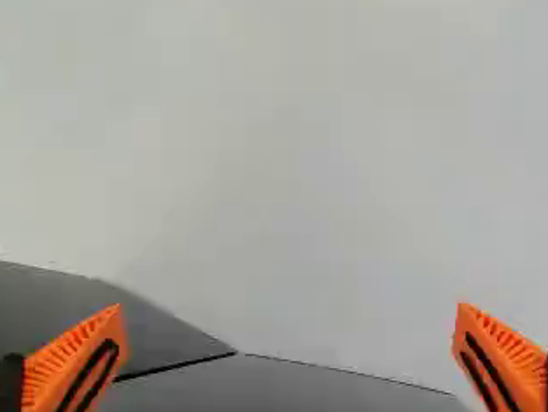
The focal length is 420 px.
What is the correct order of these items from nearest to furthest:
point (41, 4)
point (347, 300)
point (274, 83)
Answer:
1. point (347, 300)
2. point (274, 83)
3. point (41, 4)

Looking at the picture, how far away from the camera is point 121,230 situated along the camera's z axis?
45.01 inches

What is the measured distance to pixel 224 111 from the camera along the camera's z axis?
1179 mm

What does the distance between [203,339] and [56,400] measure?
83.3 cm

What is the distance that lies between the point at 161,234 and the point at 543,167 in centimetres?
95.8

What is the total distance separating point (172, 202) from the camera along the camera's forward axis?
1134 millimetres

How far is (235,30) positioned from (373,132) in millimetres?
520

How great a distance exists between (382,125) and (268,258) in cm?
44.7

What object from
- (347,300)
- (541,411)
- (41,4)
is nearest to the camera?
(541,411)

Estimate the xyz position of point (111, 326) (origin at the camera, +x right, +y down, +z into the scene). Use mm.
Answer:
(-69, 51, 179)

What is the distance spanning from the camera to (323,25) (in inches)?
47.06

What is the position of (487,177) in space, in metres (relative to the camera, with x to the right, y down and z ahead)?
(0.510, -0.067, 0.985)

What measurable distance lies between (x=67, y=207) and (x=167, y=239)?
324 millimetres

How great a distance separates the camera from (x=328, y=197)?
1.045 m

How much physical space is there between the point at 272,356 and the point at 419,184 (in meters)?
0.539

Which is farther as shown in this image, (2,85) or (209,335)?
(2,85)

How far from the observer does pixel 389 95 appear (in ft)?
3.586

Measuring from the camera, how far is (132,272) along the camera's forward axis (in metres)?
1.103

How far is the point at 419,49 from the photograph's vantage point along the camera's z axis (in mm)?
1116

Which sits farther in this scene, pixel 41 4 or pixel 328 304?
pixel 41 4

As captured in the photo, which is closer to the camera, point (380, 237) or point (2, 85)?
point (380, 237)

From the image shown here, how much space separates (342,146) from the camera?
1.078 m

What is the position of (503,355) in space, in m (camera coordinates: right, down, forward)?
(0.078, 0.051, 0.137)
